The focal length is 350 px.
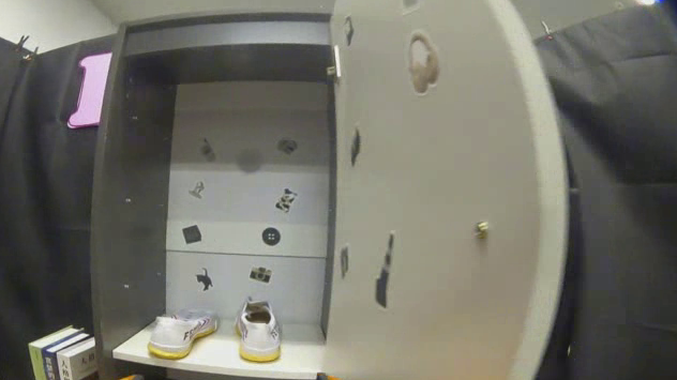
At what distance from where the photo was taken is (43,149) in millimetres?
772

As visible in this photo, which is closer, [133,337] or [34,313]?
[133,337]

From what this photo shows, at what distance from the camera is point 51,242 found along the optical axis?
0.730 meters

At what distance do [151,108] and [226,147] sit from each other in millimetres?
200

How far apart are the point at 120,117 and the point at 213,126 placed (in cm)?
28.8

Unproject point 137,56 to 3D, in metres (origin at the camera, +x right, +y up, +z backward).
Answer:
(-0.316, 0.281, -0.492)

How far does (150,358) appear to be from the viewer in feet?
1.301

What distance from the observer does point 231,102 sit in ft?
2.553

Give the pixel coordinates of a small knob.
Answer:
(481, 228)

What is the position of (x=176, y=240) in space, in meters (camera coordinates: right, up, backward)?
(-0.353, -0.122, -0.702)

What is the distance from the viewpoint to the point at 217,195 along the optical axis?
0.734m

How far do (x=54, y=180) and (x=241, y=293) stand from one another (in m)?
0.673

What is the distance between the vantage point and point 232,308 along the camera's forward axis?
0.693m

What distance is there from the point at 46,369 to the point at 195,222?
19.60 inches

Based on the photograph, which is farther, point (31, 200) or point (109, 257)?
point (31, 200)

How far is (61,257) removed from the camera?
0.726 meters

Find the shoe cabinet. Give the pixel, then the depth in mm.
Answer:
[130,198], 519 mm

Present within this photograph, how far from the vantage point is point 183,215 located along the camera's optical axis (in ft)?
2.344
